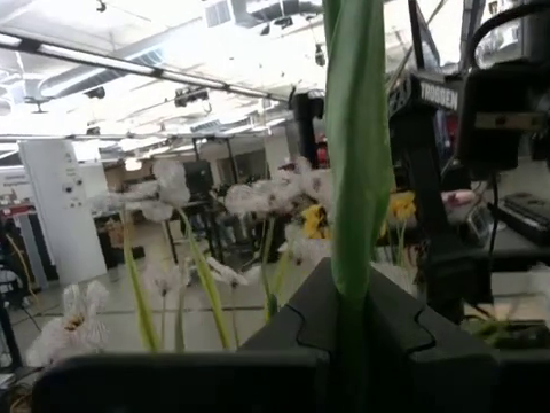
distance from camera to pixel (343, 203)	8 cm
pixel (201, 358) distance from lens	4 cm
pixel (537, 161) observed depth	23 cm
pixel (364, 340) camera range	8 cm
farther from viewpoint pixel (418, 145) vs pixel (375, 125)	Pixel (418, 145)
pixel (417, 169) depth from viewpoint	58 cm
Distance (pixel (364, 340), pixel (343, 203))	3 cm
